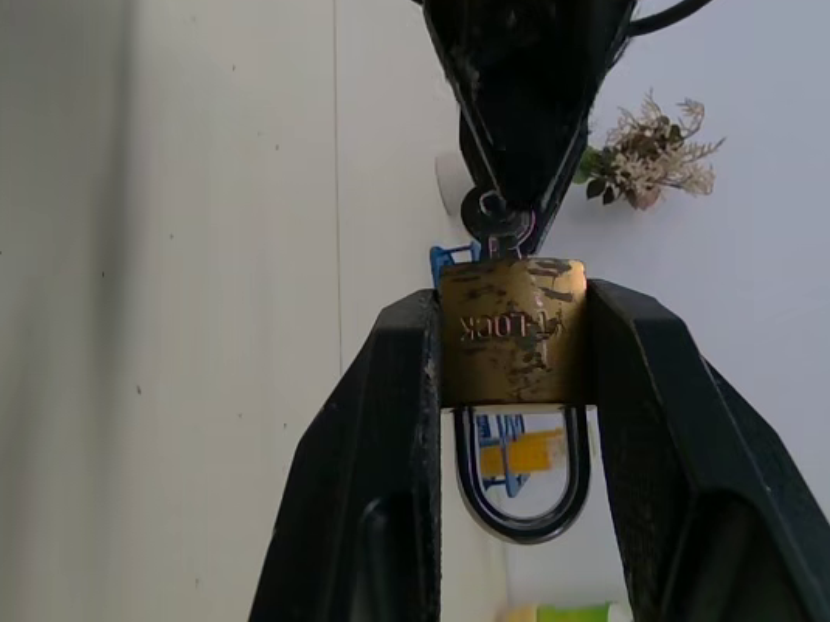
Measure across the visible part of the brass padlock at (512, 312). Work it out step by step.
Real span ~ 2.3 cm
Edges: (512, 258), (514, 403)
Apparent span = sqrt((514 - 512)**2 + (403 - 258)**2) = 145 px
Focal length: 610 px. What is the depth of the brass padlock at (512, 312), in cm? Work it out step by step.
Distance from the camera = focal length * real span / apparent span = 610 * 2.3 / 145 = 9.7 cm
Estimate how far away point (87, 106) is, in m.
0.197
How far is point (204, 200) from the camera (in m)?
0.251
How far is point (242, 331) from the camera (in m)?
0.262
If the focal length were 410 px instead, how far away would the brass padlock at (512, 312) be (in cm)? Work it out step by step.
Distance from the camera = focal length * real span / apparent span = 410 * 2.3 / 145 = 6.5 cm
